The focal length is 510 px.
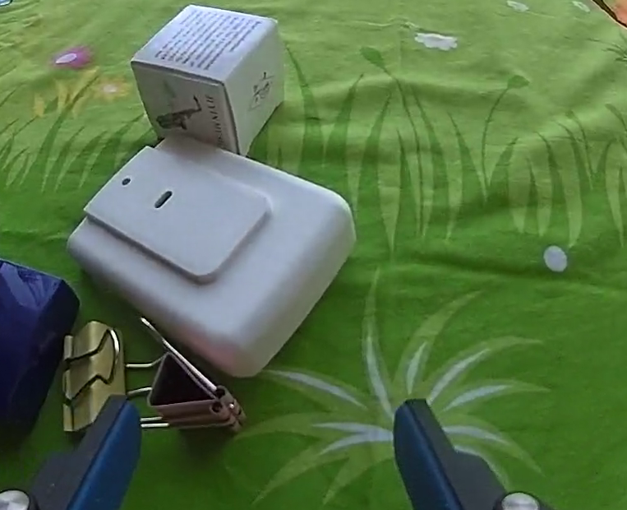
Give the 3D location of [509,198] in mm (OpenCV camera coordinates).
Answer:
(75, -22, 182)

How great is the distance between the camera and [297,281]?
0.459ft

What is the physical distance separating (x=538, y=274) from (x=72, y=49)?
0.792ft

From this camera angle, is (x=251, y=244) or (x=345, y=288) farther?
(x=345, y=288)

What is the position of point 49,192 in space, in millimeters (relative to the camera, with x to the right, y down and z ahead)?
(-105, -26, 182)

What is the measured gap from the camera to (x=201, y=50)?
0.533 ft

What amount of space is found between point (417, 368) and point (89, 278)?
0.114 metres

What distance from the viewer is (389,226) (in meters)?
0.175

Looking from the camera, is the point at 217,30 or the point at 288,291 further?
the point at 217,30

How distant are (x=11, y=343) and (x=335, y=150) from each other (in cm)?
13.3

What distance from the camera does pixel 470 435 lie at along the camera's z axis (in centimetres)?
14.2

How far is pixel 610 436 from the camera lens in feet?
0.459

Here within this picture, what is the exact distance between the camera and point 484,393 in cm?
14.8

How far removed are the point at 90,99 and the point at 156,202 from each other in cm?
9.1

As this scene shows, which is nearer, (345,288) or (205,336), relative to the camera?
(205,336)

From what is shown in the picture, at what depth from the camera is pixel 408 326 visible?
158 mm

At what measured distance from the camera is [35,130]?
0.200 metres
